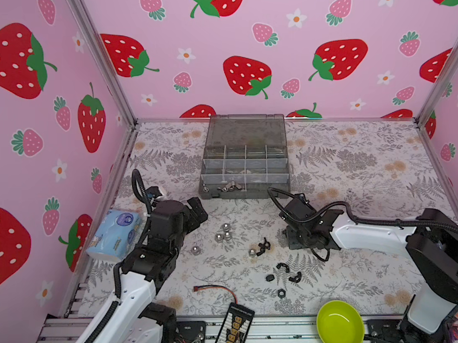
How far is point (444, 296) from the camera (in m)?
0.488
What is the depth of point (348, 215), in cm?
62.3
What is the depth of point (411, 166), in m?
1.091
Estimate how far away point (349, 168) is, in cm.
109.1
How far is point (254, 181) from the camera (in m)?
1.039
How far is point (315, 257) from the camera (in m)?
0.782
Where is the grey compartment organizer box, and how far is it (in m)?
(247, 157), 1.121 m
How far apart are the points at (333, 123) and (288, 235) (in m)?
0.559
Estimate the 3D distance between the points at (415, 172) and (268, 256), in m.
0.605
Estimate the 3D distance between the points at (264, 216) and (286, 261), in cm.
16.0
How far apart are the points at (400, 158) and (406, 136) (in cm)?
12.9
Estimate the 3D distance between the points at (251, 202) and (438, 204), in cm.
61.1
